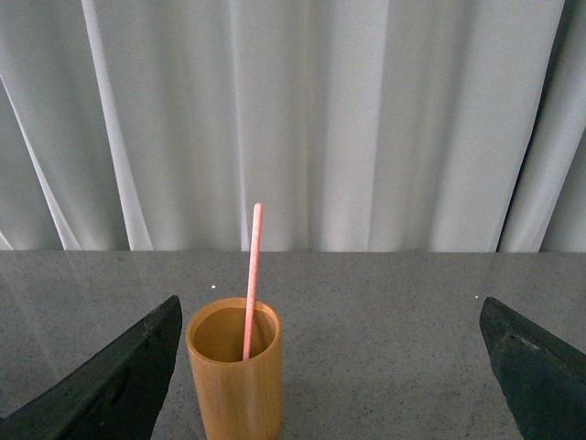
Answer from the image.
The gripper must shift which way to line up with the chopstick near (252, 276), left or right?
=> Left
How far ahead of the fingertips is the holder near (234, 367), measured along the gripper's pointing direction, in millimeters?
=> 109 millimeters
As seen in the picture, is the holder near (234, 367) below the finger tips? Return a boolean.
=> True
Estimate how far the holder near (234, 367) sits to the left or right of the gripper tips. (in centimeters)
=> 5.3 centimeters left
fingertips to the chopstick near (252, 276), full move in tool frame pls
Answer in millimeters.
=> 45 millimeters left, 131 millimeters down, 180 millimeters forward
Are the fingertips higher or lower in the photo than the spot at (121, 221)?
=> Lower
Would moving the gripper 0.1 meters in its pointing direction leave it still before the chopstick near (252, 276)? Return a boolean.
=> True
